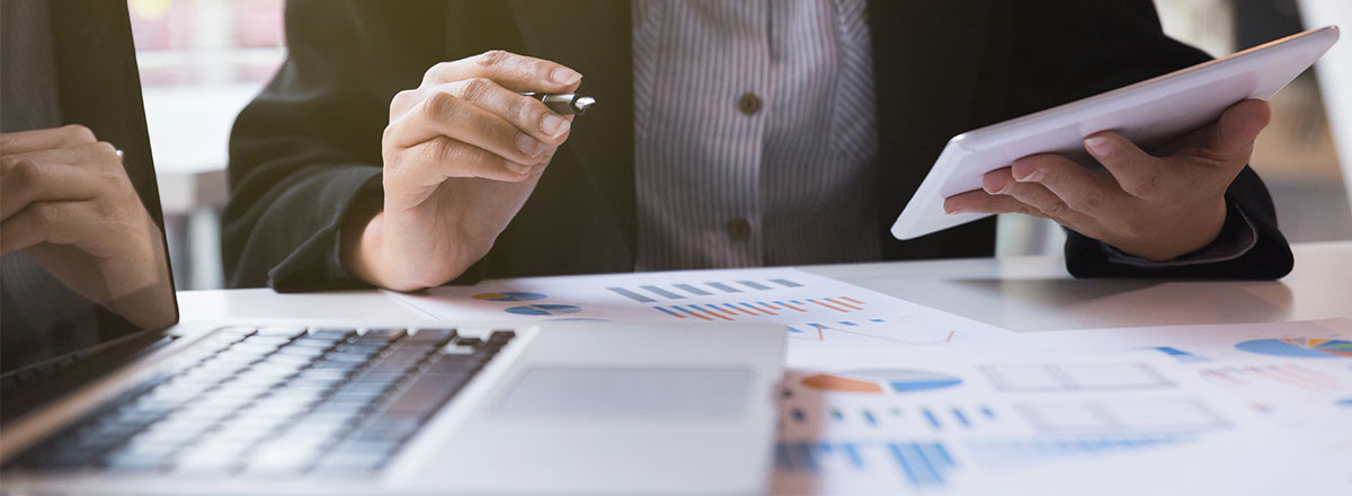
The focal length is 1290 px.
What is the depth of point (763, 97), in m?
0.796
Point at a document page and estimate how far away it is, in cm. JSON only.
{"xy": [717, 301], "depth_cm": 59.4}
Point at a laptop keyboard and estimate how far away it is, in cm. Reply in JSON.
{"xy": [276, 403], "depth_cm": 36.2}
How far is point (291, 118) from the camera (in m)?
0.757
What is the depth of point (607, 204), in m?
0.792
